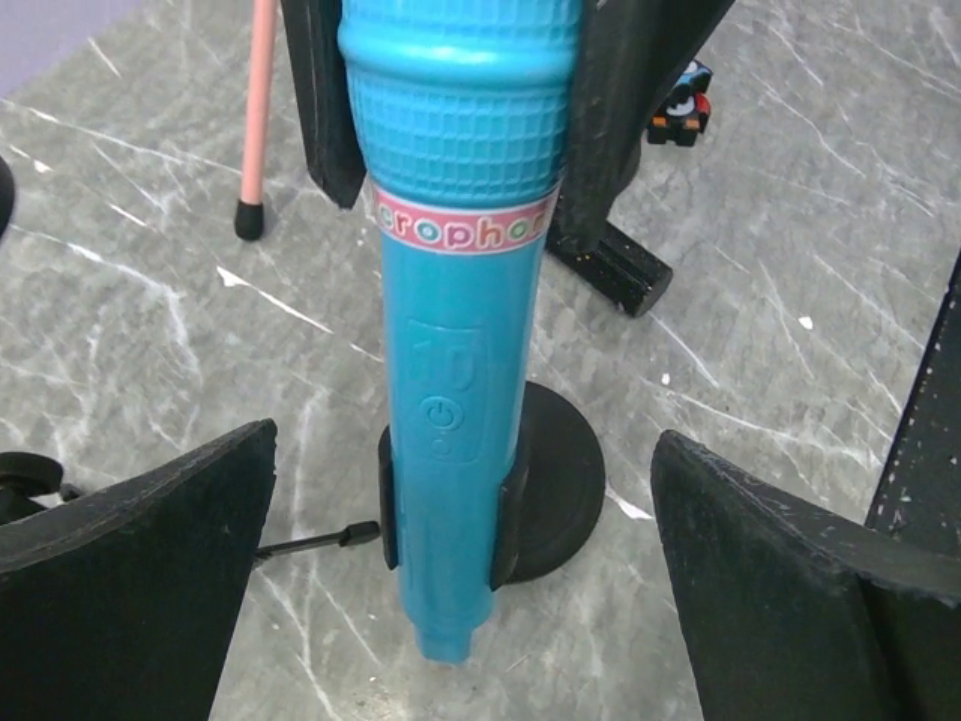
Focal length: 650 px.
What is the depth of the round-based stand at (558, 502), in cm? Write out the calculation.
Real size ≈ 9.6 cm
Edge pixels: (553, 570), (567, 401)
Size in the image = √((567 − 553)² + (570 − 401)²) = 170 px
Depth = focal length × real size ÷ size in the image = 650 × 9.6 ÷ 170 = 36.7 cm
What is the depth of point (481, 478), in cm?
16.4
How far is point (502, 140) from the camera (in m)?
0.105
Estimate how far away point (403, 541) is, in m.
0.190
